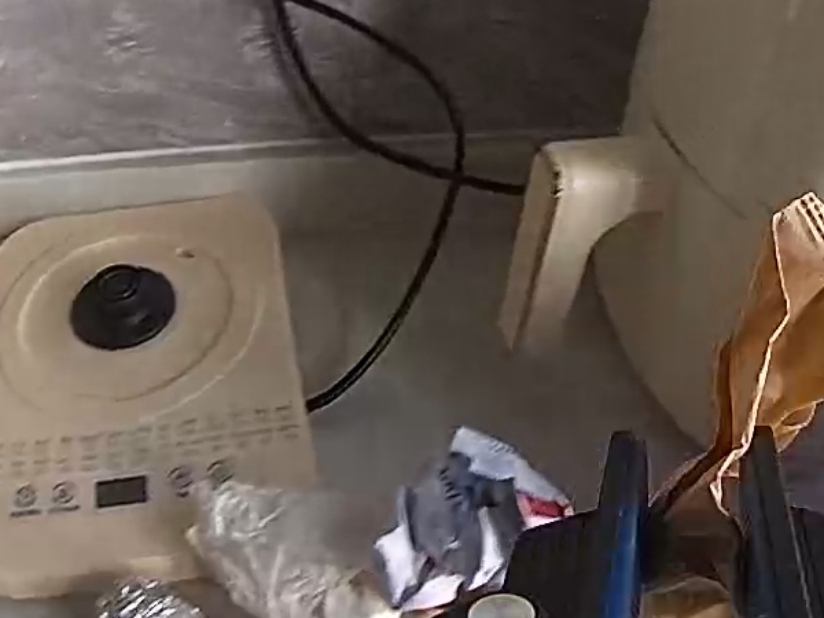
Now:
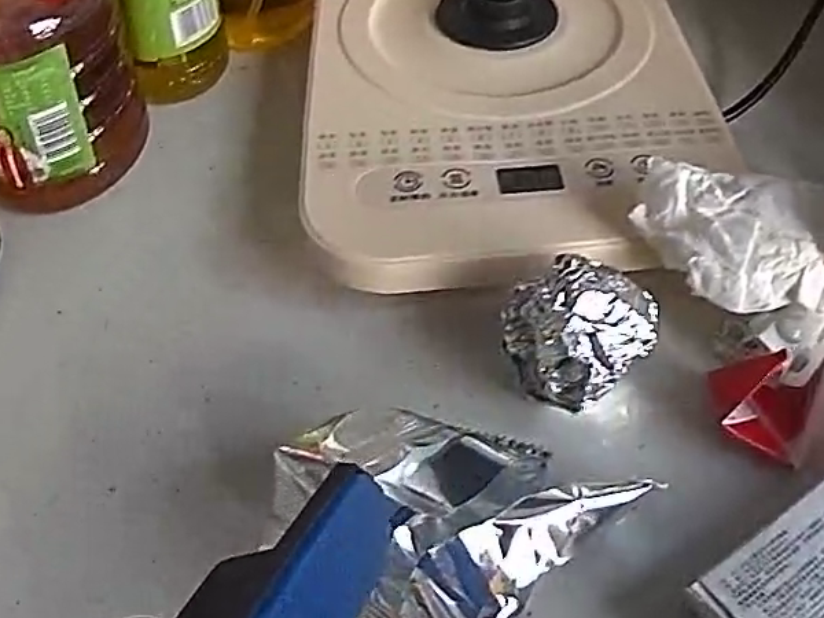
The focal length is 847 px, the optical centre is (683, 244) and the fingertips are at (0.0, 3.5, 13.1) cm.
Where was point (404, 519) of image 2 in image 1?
out of view
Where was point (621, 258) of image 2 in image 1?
[187, 571]
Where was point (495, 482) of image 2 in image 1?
out of view
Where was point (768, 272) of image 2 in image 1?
[294, 593]
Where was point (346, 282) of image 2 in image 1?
out of view
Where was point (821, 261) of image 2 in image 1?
[345, 581]
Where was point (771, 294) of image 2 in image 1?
[299, 613]
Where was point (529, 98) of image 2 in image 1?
[137, 400]
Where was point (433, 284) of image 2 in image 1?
[47, 593]
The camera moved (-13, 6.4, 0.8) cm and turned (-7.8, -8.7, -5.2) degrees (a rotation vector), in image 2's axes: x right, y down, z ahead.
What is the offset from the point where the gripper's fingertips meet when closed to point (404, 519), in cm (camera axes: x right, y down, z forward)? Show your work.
In image 1: out of view, so can't triangulate
Depth ≈ 19.6 cm
Right of the camera ≈ -7.0 cm
Down from the camera ≈ 6.9 cm
Offset = (right, down, depth) - fingertips = (-7.0, 6.9, 19.6) - (0.0, 3.5, 13.1) = (-7.0, 3.4, 6.5) cm
Would the fingertips close on that exact spot? no
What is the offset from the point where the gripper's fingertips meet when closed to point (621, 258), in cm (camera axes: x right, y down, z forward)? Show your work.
In image 1: (187, 571)
Lens distortion: too large to triangulate
Depth ≈ 29.7 cm
Right of the camera = (x - centre x) · depth / focal length = (621 - 683) · 29.7 / 847 = -2.2 cm
Down from the camera = (y - centre y) · depth / focal length = (258 - 244) · 29.7 / 847 = 0.5 cm
Offset = (right, down, depth) - fingertips = (-2.2, 0.5, 29.7) - (0.0, 3.5, 13.1) = (-2.2, -3.0, 16.6) cm
Would the fingertips close on that exact spot? no
